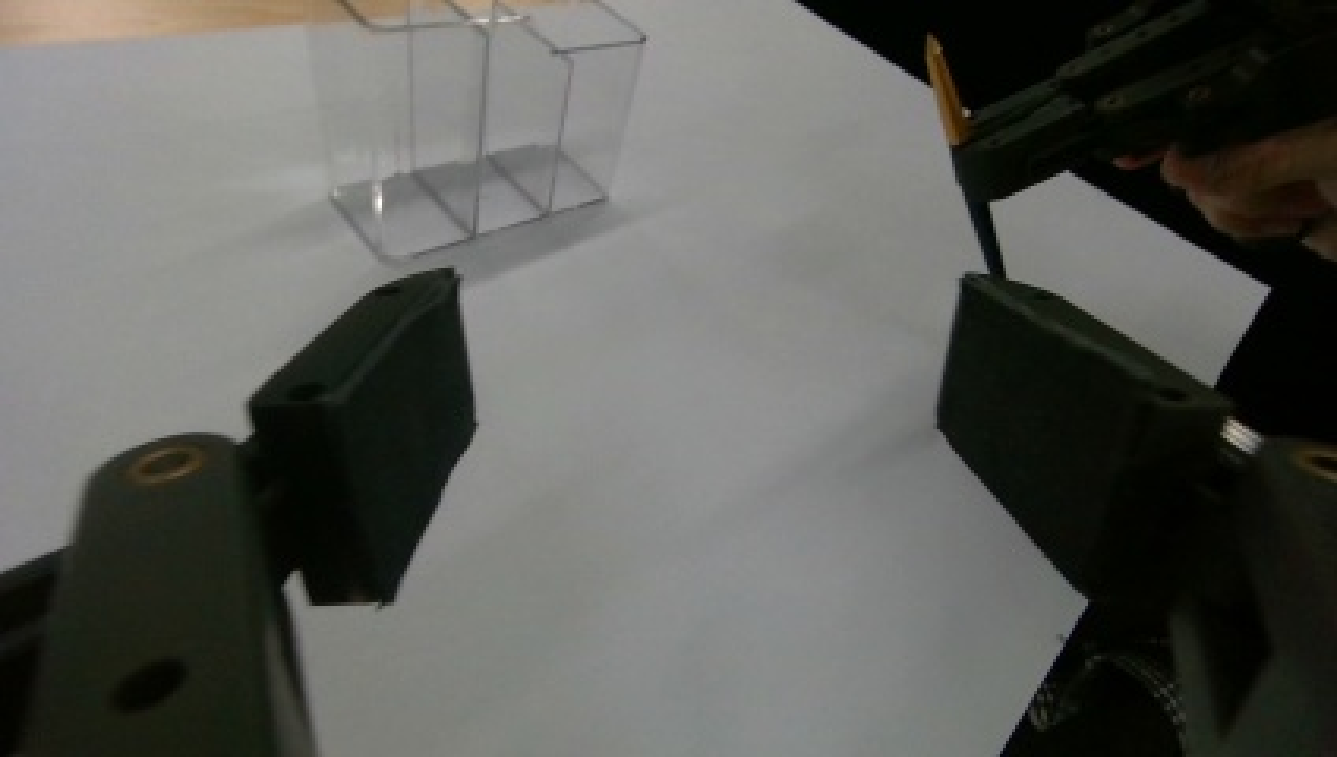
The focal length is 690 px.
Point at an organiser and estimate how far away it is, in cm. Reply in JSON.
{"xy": [474, 93], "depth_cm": 25.8}
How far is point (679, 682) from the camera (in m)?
0.207
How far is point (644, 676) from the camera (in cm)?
20.5
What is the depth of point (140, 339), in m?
0.239
